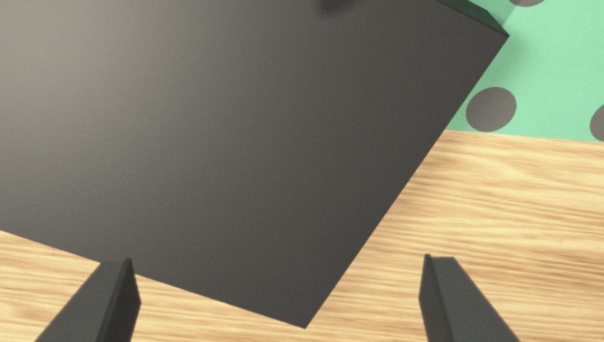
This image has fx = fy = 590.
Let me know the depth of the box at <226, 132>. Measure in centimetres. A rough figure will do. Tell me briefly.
About 22 cm from the camera.
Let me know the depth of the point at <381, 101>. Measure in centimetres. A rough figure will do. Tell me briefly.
About 22 cm from the camera.
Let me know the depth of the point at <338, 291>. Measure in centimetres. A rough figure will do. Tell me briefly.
About 31 cm from the camera.
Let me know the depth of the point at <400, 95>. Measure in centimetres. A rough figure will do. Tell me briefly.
About 22 cm from the camera.
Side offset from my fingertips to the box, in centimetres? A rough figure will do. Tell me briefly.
2 cm left.
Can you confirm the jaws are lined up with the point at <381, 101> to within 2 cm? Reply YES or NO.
NO
